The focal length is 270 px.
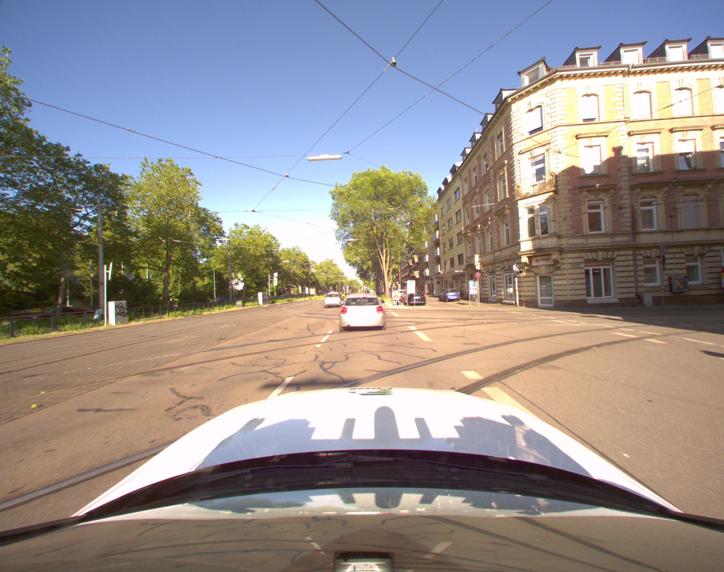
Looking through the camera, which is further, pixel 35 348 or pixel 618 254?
pixel 618 254

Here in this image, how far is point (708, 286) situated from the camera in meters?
17.6

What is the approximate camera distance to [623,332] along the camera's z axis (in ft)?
27.3

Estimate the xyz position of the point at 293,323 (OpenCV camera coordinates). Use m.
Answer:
(-3.62, 1.88, 13.27)

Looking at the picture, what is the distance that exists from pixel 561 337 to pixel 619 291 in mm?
14847

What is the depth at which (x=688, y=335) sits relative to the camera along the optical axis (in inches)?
298

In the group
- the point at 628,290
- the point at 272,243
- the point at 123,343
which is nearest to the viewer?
the point at 123,343

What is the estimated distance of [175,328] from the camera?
525 inches

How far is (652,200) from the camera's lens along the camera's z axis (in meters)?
18.1

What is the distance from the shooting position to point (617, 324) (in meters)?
10.0

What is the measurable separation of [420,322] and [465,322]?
1920 mm

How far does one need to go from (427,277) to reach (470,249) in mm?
24278

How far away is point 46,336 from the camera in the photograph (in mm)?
11317

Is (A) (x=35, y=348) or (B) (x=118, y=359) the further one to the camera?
(A) (x=35, y=348)

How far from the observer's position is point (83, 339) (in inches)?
415

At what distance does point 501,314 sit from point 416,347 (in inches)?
373

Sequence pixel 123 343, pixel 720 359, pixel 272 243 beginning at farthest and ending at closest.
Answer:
pixel 272 243
pixel 123 343
pixel 720 359

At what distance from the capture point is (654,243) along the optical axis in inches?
694

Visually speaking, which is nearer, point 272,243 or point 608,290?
point 608,290

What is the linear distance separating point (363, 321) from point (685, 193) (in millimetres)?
23789

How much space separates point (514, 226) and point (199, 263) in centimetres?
4281

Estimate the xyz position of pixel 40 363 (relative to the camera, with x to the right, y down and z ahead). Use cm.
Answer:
(-806, 192, 669)

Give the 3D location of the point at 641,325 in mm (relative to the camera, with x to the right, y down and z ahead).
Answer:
(9699, 1432, 9561)
